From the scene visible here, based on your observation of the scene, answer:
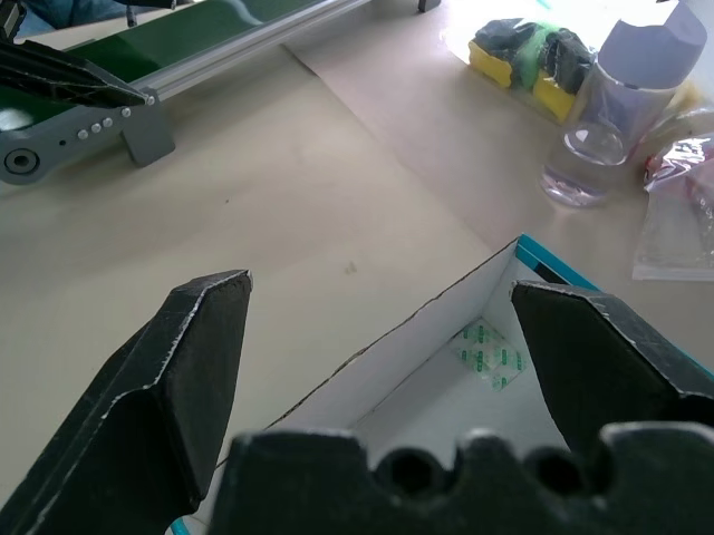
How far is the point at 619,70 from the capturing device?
1.049ft

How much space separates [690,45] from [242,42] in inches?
14.20

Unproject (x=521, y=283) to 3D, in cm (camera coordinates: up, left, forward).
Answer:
(-0.4, -3.9, 10.3)

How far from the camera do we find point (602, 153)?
1.166 feet

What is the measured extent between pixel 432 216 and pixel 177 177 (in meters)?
0.233

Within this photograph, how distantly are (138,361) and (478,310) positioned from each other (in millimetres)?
273

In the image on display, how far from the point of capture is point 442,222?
0.385 m

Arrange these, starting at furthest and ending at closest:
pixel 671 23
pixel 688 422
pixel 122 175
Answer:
pixel 122 175
pixel 671 23
pixel 688 422

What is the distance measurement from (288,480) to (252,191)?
375 millimetres

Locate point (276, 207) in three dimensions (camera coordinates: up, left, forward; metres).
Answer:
(0.051, 0.067, 0.387)

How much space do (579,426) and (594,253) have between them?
33.0 centimetres

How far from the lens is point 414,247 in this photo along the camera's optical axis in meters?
0.365

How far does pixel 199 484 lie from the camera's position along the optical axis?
0.066m

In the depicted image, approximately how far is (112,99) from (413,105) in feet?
0.991

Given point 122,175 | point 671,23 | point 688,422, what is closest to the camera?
point 688,422

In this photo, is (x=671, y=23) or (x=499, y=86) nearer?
(x=671, y=23)

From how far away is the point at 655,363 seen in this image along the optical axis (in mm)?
62

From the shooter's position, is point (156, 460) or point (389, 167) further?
point (389, 167)

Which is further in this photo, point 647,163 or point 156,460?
point 647,163

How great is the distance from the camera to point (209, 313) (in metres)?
0.074

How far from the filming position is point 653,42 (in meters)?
0.301

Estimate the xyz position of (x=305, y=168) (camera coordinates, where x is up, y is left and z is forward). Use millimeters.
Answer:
(93, 45, 420)

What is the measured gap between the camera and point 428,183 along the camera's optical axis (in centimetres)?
41.6
